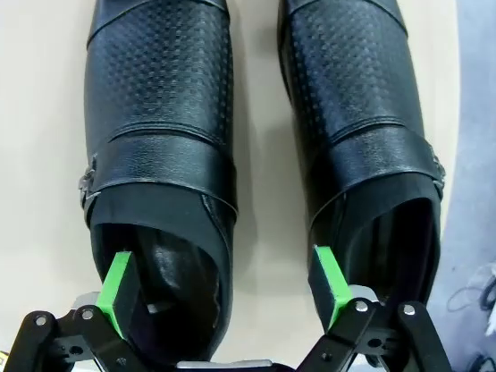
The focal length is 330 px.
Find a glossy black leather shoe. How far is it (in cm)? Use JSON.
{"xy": [158, 183], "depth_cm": 12.6}
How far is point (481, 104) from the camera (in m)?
1.096
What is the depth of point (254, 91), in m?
0.206
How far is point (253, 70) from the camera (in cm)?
20.3
